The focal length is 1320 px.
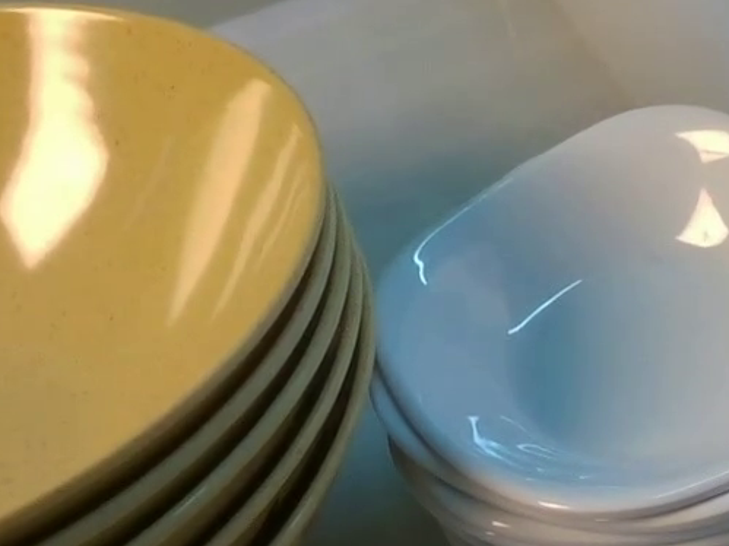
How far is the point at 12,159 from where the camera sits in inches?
14.48

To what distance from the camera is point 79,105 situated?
36.2cm

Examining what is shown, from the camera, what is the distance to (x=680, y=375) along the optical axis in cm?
32.7

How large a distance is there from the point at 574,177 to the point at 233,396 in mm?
145

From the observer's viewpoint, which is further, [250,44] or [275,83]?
[250,44]

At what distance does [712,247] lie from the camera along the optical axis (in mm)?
345

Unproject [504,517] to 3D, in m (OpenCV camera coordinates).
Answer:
(0.032, 0.056, 0.299)

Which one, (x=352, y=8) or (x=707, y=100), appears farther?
(x=352, y=8)

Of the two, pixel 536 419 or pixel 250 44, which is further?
pixel 250 44

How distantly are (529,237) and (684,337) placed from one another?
2.04 inches

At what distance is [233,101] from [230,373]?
0.097 metres

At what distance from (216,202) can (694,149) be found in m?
0.130

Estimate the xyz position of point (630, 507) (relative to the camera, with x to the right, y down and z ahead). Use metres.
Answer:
(0.057, 0.051, 0.281)

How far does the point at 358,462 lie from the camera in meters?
0.415

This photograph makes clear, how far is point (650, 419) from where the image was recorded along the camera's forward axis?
32.1 cm

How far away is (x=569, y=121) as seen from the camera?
1.642 ft

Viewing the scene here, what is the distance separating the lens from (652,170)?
359mm

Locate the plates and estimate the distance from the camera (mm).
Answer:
[656,295], 346 mm
